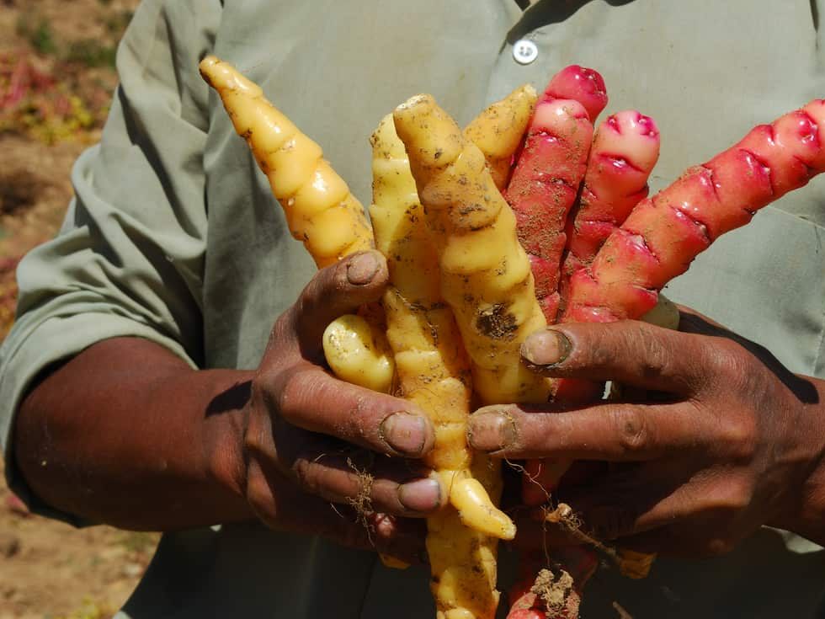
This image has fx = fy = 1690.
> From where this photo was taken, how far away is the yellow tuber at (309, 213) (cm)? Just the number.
61.7
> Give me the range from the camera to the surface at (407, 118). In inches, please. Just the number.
22.2
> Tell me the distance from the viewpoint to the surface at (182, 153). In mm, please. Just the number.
755
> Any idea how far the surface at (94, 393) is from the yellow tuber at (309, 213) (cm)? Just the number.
17.1
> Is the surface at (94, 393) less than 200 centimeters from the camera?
yes
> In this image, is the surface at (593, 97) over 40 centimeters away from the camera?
yes
